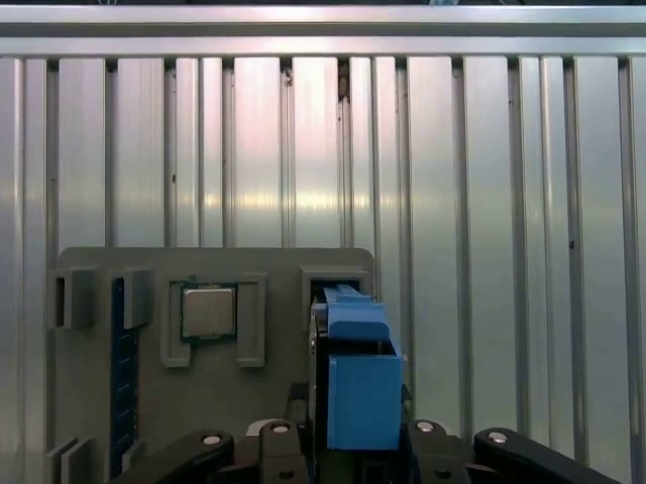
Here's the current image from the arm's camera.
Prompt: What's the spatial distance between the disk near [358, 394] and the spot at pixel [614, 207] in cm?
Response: 26.8 centimeters

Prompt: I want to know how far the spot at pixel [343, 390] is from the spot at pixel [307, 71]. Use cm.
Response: 23.2 centimeters

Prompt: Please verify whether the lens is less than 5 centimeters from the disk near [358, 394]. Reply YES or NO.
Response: NO

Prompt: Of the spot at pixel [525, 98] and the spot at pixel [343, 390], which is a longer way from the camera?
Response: The spot at pixel [525, 98]

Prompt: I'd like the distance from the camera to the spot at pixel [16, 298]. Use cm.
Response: 26.7 centimeters

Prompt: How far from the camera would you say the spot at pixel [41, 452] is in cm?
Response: 26.4 centimeters

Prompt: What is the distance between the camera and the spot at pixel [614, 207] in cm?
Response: 28.0 centimeters

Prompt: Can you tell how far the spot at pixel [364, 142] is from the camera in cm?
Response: 27.7 centimeters

